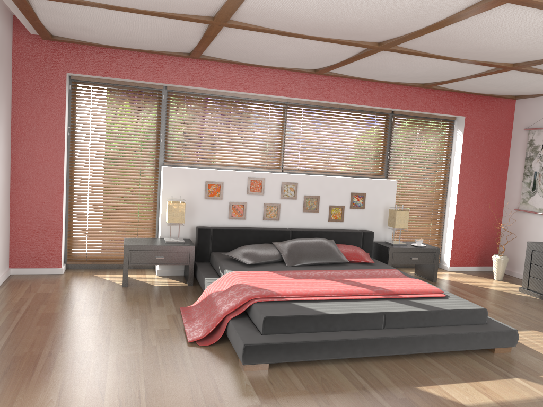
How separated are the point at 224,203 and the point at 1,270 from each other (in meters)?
2.31

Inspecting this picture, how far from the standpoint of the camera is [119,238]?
5.32m

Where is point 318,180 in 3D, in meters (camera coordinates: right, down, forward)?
(0.57, -0.28, 5.64)

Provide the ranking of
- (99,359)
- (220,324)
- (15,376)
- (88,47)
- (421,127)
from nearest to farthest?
(15,376), (99,359), (220,324), (88,47), (421,127)

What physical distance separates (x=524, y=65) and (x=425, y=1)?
201 cm

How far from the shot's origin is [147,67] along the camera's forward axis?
5.03 meters

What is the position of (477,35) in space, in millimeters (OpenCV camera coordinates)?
(1468, -1196, 3350)

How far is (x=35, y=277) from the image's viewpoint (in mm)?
4805

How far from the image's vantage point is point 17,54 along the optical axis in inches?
183

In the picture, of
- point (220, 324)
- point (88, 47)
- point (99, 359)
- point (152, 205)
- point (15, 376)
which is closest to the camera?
point (15, 376)

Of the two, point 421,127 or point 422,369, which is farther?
point 421,127

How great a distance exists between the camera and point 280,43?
3.98m

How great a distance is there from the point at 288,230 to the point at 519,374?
2.78 meters

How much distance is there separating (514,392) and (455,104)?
4173 millimetres

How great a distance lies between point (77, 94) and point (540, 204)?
5.73 metres

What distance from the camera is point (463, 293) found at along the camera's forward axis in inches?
210

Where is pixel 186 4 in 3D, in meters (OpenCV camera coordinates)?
(-0.57, -1.33, 3.13)

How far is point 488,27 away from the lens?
3174mm

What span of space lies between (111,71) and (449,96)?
13.7 feet

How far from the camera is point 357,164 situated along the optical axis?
6086 millimetres

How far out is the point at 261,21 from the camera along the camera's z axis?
3452 millimetres

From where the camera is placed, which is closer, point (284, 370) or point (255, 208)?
point (284, 370)

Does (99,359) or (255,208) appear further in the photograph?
(255,208)
